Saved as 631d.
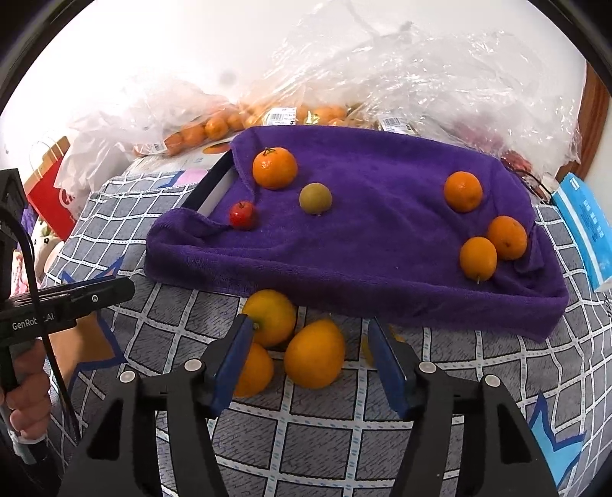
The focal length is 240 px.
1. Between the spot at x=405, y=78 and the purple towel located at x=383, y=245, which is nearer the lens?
The purple towel located at x=383, y=245.
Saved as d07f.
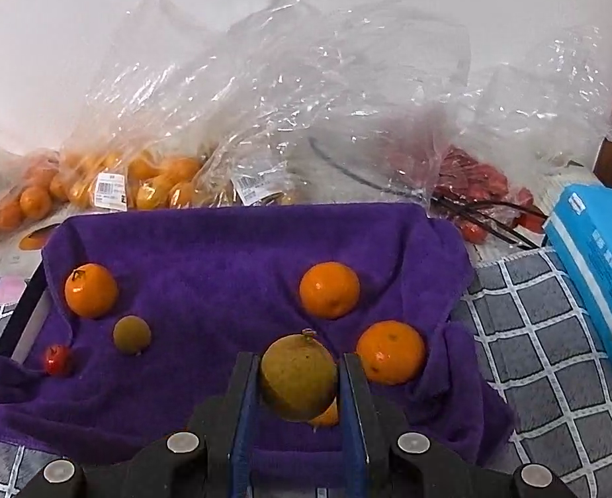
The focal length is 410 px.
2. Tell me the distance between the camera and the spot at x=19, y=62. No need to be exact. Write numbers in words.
Thirty-eight centimetres.
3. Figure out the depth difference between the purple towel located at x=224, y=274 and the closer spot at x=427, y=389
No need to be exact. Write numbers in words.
Ten centimetres.
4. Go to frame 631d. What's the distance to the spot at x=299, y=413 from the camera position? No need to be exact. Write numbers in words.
Eleven centimetres.
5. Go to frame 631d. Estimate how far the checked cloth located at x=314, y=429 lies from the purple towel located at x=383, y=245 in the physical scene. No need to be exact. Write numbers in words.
Fourteen centimetres.
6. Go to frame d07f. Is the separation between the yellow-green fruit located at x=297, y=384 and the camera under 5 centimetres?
No.
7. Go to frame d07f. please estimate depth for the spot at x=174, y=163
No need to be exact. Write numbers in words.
Thirty-nine centimetres.
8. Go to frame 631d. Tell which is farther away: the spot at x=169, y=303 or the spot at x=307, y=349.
The spot at x=169, y=303.
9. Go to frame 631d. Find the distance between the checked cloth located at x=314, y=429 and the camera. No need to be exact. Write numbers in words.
Eleven centimetres.
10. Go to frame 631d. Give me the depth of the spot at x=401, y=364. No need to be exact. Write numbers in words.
Eight centimetres.
